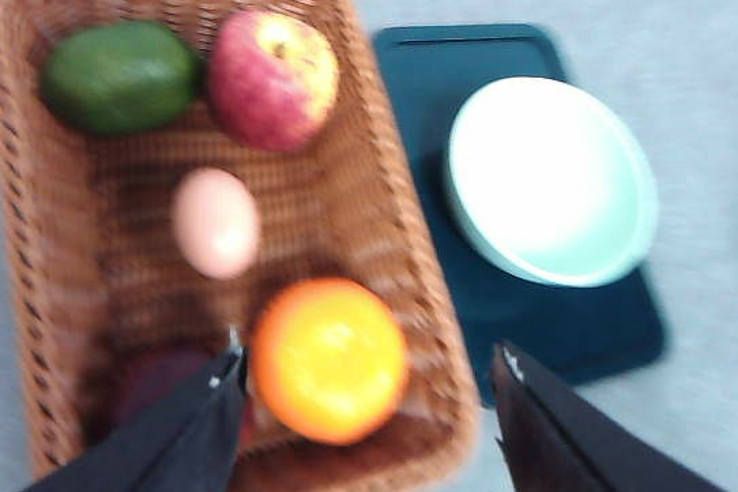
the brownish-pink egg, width 4.4 centimetres
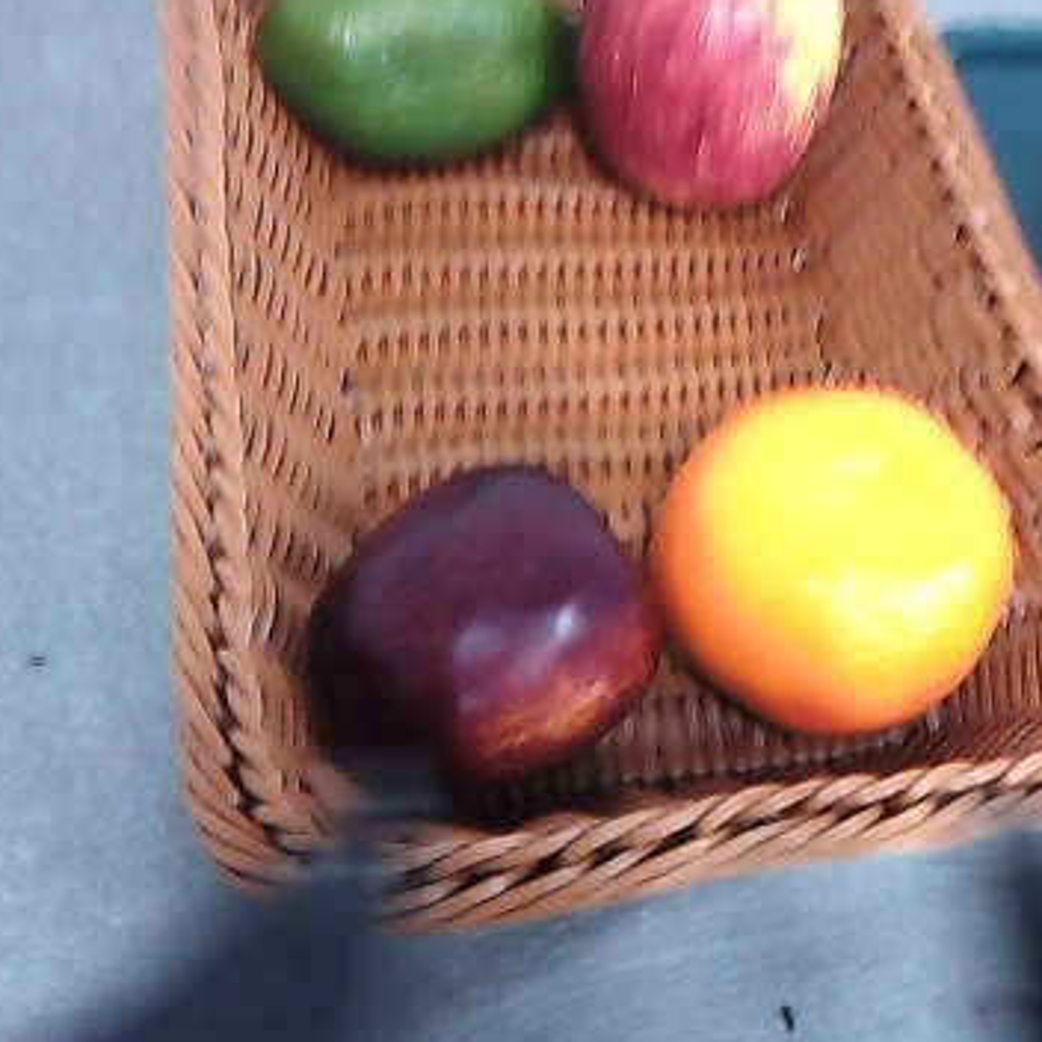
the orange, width 7.2 centimetres
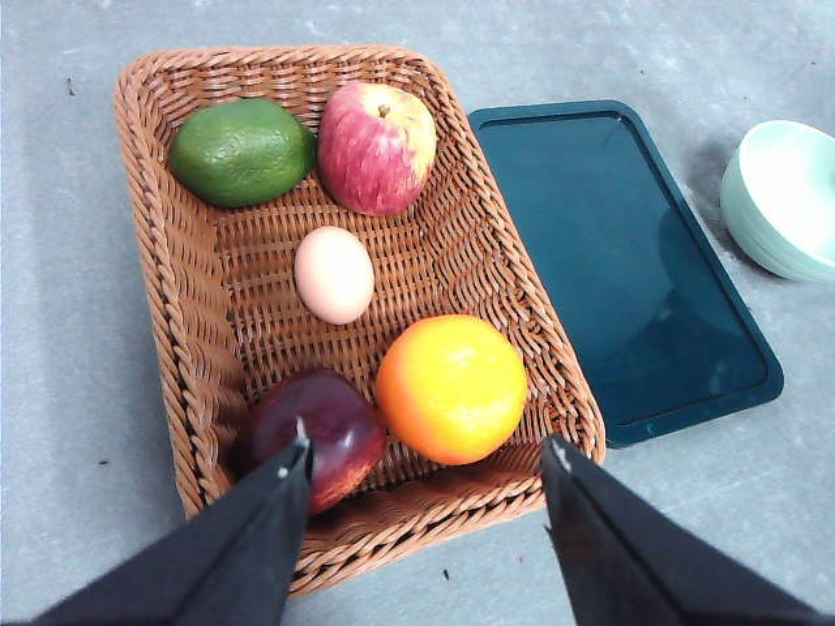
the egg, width 4.2 centimetres
